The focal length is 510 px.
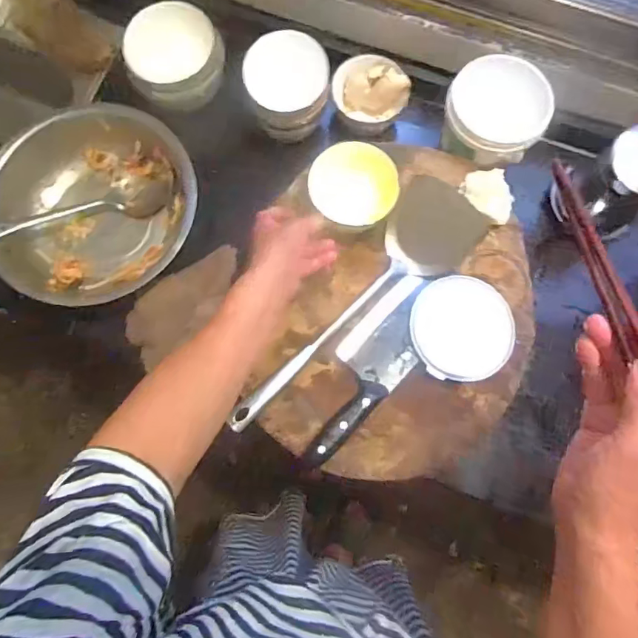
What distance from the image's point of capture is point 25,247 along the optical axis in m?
0.665

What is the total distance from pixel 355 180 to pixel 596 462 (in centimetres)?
40.0

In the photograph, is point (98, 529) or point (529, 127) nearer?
point (98, 529)

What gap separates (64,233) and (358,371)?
461 millimetres

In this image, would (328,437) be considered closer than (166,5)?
Yes

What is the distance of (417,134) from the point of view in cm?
78.8

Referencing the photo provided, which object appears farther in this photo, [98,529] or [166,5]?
[166,5]

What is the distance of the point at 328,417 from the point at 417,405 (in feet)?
0.354

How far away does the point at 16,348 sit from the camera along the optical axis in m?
0.523

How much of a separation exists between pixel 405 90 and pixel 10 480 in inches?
27.41

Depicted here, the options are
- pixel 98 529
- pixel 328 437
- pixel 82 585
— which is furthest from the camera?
pixel 328 437

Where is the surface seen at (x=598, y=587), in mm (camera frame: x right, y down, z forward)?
(171, 164, 318)

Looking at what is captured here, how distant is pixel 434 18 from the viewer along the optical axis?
0.688 meters

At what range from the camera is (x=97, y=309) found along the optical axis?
603mm

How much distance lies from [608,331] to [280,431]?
1.202 ft

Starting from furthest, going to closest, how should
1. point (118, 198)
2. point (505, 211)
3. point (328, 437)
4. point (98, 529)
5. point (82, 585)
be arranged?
point (118, 198) > point (505, 211) > point (328, 437) > point (98, 529) > point (82, 585)

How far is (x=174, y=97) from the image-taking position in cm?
71.8

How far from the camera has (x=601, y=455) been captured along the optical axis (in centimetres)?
31.7

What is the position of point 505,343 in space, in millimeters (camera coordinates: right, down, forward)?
(228, 29, 624)

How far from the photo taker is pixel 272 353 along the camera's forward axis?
61.5 cm

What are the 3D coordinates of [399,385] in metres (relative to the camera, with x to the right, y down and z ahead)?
(0.095, 0.078, 0.600)

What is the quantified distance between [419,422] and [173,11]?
2.027ft

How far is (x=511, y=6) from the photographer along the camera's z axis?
0.683 metres
